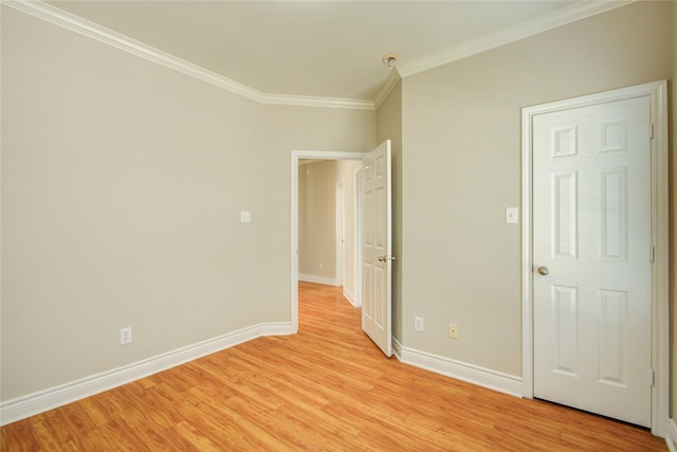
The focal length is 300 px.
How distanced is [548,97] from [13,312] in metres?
3.78

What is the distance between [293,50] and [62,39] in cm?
159

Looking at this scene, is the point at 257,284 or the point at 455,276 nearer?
the point at 455,276

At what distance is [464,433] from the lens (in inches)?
71.0

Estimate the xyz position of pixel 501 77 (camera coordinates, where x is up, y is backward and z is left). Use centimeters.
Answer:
(112, -229, -124)

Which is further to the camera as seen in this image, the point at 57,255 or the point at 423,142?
the point at 423,142

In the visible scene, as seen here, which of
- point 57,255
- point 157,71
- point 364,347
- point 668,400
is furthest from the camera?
point 364,347

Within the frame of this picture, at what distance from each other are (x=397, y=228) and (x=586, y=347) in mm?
1618

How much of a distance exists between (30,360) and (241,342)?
1.61 meters

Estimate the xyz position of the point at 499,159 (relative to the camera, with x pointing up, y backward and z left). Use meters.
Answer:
(0.51, -2.30, -1.23)

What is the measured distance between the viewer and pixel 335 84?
10.2 ft

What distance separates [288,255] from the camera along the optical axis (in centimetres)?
345

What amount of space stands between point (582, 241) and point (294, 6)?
8.04 ft

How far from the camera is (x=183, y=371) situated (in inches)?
101

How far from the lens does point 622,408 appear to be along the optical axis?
6.17 ft

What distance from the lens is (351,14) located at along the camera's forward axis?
6.78 feet

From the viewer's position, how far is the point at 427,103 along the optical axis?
263 centimetres

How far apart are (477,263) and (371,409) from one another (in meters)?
1.33

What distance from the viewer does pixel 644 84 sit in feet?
5.93

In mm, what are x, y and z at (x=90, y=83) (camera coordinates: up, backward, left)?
(1042, -2209, 1810)

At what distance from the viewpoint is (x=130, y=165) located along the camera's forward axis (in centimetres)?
241

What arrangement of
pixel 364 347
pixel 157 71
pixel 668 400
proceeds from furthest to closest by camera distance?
pixel 364 347 > pixel 157 71 > pixel 668 400

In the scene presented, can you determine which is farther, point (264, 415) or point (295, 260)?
point (295, 260)
